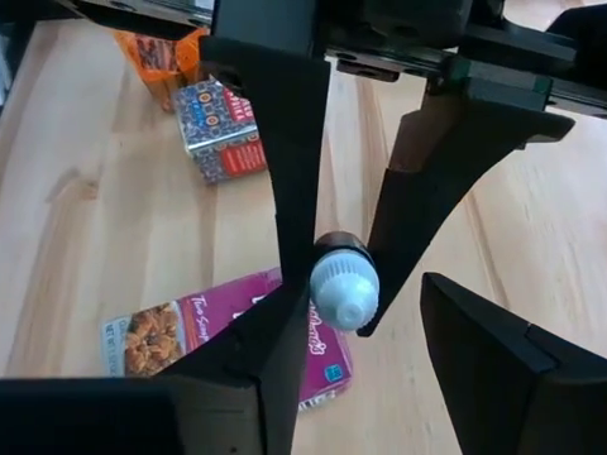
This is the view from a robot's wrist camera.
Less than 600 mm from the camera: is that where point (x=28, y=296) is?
Yes
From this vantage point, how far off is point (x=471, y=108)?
Looks like 9.0 cm.
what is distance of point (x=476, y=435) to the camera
7.4 cm, roughly.
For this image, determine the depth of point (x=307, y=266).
Roughly 11.5 cm from the viewpoint.
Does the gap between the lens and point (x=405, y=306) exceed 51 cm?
No
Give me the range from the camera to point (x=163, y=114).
The depth is 35.2 cm.
